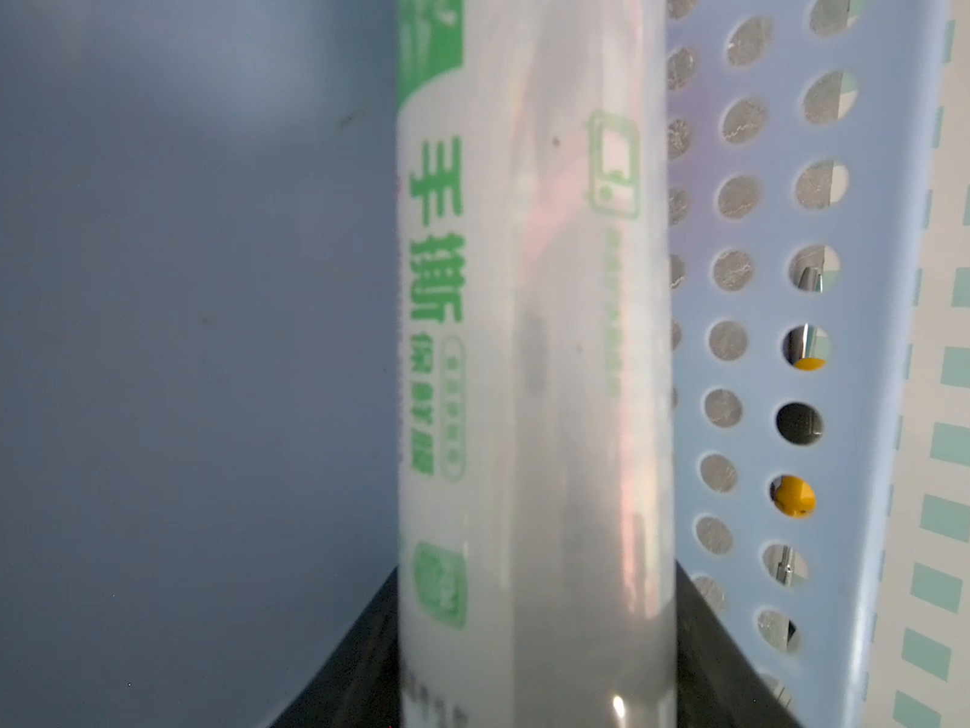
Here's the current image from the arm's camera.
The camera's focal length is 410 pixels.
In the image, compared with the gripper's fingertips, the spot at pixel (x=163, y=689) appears lower.
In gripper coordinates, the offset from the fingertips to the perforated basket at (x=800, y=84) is 5.9 cm right, 9.7 cm up and 4.3 cm forward.
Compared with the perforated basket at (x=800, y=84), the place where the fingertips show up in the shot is lower.
